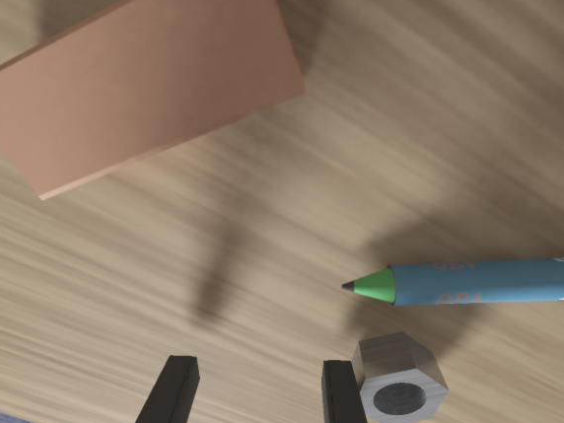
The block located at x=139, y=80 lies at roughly 6.3 centimeters from the camera.
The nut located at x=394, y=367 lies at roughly 11.0 centimeters from the camera.
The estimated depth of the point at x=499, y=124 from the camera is 8.5 centimeters.
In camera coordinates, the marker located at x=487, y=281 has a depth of 9.4 centimeters.
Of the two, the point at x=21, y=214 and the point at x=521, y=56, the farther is the point at x=21, y=214.
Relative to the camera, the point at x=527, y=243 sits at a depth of 10.1 centimeters.
